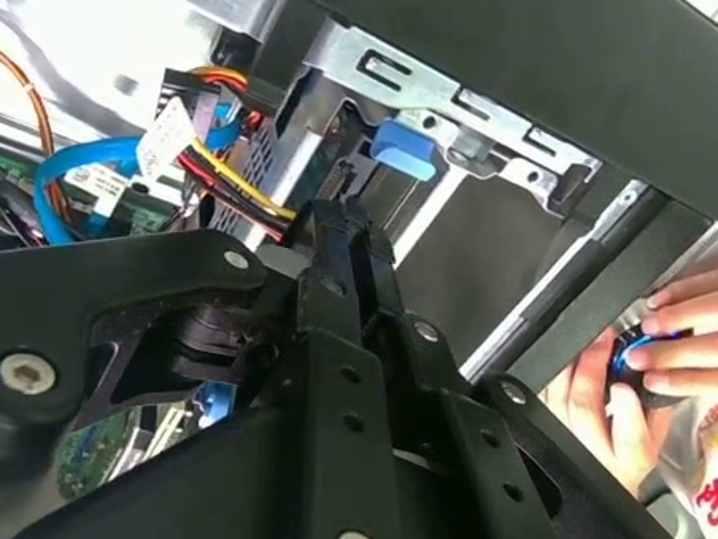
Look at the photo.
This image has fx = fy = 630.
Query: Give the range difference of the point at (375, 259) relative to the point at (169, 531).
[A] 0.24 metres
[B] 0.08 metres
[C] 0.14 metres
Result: [B]
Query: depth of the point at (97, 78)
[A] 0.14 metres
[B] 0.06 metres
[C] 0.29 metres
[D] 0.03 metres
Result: [C]
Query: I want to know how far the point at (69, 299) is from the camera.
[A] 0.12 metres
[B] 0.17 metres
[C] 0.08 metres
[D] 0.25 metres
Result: [C]
